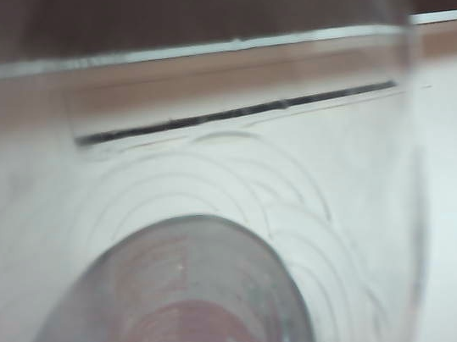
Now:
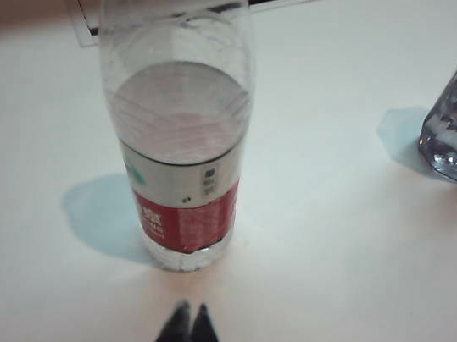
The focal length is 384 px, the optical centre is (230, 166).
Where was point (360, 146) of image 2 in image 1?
[448, 307]
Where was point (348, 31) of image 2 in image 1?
[391, 139]
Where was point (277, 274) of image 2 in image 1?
out of view
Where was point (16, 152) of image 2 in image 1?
out of view
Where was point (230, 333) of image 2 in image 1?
out of view
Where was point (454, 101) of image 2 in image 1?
out of view
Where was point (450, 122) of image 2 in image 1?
out of view
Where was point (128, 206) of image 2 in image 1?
out of view
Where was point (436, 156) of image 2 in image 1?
out of view
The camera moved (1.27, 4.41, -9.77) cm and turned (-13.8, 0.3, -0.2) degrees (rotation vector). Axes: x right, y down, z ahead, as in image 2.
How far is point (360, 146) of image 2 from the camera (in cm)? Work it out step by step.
Match in image 1: (448, 307)
Lens distortion: small
Without the rotation = (448, 307) rotated by (13.8, -0.3, 0.2) degrees = (433, 209)
Disparity in x = 433 − 360 = 73 px
Pixels from centre = 433 − 230 = 203 px
Depth = (focal length × move right − pixels from centre × move ahead) ÷ disparity = (384 × 1.27 − 203 × (-9.77)) ÷ 73 = (487.68 − (-1983.31)) ÷ 73 = 2470.99 ÷ 73 = 33.8 cm
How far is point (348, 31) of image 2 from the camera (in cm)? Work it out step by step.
Match in image 1: (391, 139)
Lens distortion: small
Without the rotation = (391, 139) rotated by (13.8, -0.3, 0.2) degrees = (396, 43)
Disparity in x = 396 − 348 = 48 px
Pixels from centre = 396 − 230 = 166 px
Depth = (focal length × move right − pixels from centre × move ahead) ÷ disparity = (384 × 1.27 − 166 × (-9.77)) ÷ 48 = (487.68 − (-1621.82)) ÷ 48 = 2109.5 ÷ 48 = 43.9 cm
